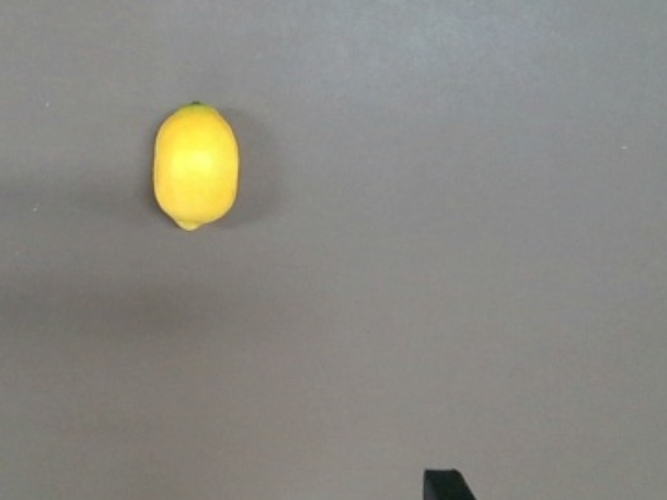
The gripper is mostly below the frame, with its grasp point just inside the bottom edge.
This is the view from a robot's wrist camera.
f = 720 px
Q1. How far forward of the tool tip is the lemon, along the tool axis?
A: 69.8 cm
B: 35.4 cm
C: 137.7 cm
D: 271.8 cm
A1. B

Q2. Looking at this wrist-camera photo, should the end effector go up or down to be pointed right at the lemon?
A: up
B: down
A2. A

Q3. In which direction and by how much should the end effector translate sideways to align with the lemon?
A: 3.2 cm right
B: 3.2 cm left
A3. B

